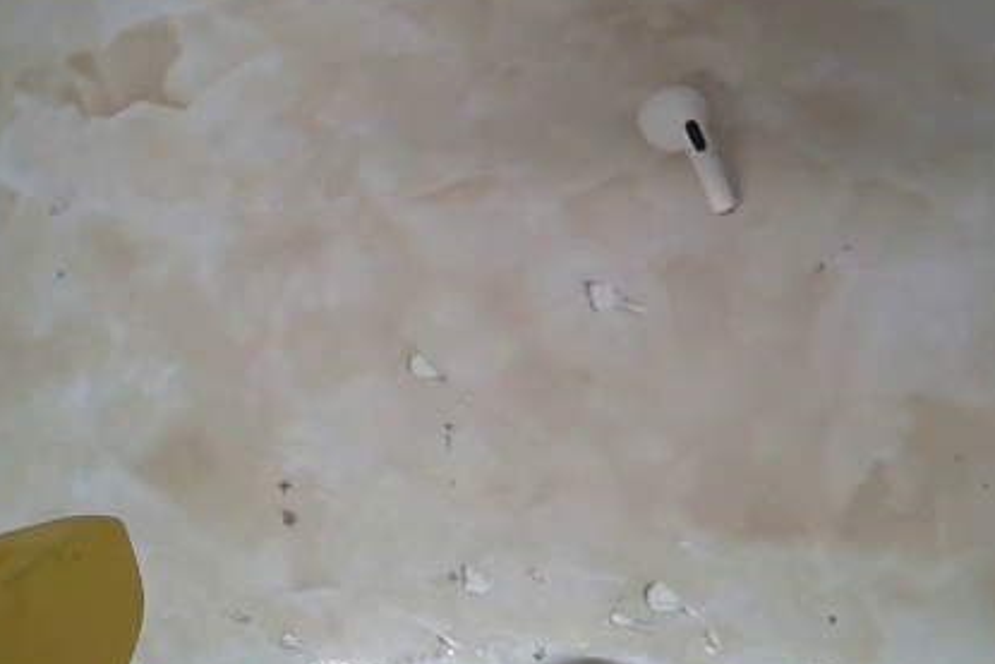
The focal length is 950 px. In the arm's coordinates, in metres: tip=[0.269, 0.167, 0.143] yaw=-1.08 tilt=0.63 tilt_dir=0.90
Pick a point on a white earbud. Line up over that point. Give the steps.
White earbud: pixel (672, 118)
Where the gripper would land: (753, 423)
Offset right in the picture ≈ -0.016 m
Offset up in the picture ≈ 0.071 m
Picture right, in the arm's axes = (cos(yaw), sin(yaw)) = (cos(-1.08), sin(-1.08)) = (0.471, -0.882)
Picture up, in the arm's axes = (-sin(yaw), cos(yaw)) = (0.882, 0.471)
Move = offset right · picture right + offset up · picture up = -0.016 · (0.471, -0.882) + 0.071 · (0.882, 0.471) = (0.055, 0.048) m
New position = tip + move = (0.269, 0.167) + (0.055, 0.048) = (0.324, 0.215) m
Length of the move = √(0.055² + 0.048²) = 0.073 m
Lined up already (within 0.02 m)? 0.073 ≥ 0.02, so no
